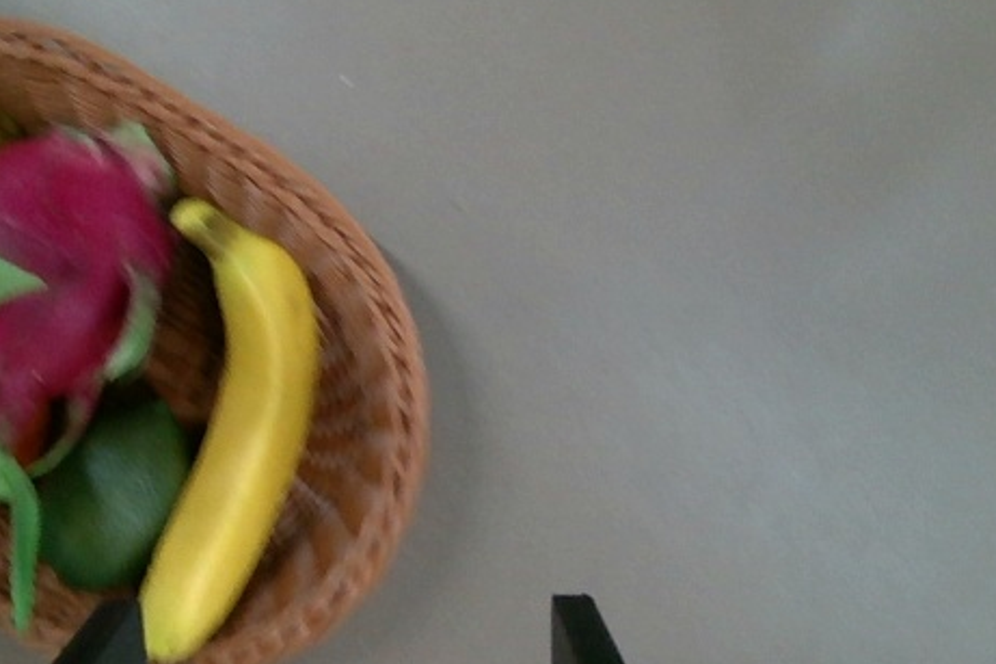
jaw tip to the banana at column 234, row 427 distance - 8.3in
